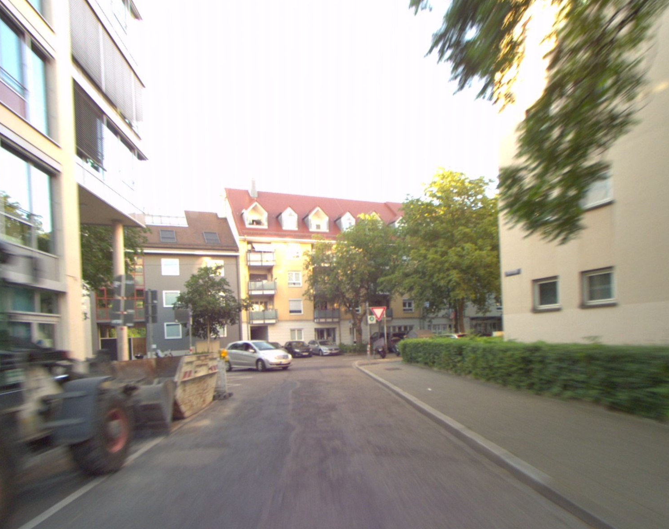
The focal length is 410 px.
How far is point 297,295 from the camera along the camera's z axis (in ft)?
135

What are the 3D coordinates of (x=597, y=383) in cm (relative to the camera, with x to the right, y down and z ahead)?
(436, 200, 684)

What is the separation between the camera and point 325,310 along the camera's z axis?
4176 cm

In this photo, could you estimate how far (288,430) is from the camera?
276 inches

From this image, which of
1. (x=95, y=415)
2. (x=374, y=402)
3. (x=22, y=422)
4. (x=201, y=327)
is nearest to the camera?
(x=22, y=422)

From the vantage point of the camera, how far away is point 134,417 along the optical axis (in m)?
5.89

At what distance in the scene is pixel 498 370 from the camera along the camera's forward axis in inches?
408

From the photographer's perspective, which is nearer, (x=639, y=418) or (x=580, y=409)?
(x=639, y=418)

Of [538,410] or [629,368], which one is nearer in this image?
[629,368]

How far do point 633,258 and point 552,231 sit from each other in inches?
199

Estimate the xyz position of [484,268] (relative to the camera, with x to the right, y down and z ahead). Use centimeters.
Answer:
(989, 44, 2843)

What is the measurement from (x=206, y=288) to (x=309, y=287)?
12391 millimetres

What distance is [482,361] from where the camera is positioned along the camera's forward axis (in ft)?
37.1

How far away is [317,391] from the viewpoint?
12266mm

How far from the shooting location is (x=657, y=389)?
19.2 ft

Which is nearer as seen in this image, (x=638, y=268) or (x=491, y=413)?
(x=491, y=413)

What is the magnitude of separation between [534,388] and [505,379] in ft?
3.60

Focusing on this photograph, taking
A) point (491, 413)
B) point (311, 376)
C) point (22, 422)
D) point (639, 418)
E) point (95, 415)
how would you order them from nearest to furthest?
1. point (22, 422)
2. point (95, 415)
3. point (639, 418)
4. point (491, 413)
5. point (311, 376)

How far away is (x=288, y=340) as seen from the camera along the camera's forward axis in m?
40.4

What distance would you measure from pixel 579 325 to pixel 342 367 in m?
12.3

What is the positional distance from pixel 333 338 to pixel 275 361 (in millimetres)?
25243

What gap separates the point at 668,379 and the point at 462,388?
6366 millimetres

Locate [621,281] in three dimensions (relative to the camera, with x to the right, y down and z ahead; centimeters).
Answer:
(758, 55, 1148)
